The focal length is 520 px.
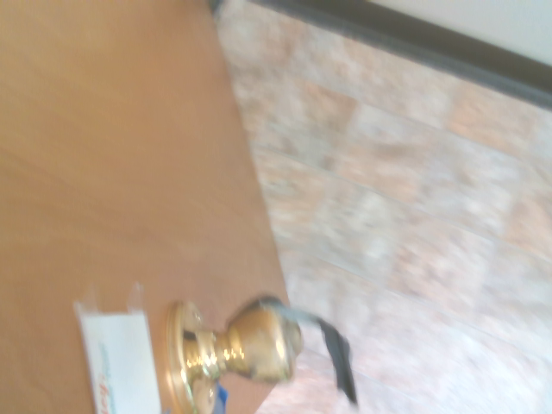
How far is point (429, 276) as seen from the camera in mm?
1251

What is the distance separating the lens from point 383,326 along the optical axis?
1.236 metres

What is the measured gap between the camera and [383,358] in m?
1.223

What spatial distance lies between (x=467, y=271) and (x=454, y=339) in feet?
0.532

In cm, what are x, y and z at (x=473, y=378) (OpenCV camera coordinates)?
(44.8, 40.3, 120.8)

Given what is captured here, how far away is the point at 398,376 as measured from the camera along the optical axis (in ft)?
3.984

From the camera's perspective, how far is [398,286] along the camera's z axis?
4.097 feet

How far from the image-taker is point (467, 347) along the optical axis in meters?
1.223

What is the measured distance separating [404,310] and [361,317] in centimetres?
10.1

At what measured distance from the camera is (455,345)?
122.4cm

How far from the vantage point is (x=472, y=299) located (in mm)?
1242

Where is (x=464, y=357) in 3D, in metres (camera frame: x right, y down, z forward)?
(0.432, 0.359, 1.218)

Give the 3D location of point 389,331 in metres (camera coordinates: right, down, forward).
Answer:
(0.263, 0.304, 1.233)

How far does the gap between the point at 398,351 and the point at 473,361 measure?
0.169 meters

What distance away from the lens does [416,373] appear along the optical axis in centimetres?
121.4

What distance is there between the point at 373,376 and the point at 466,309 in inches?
10.57
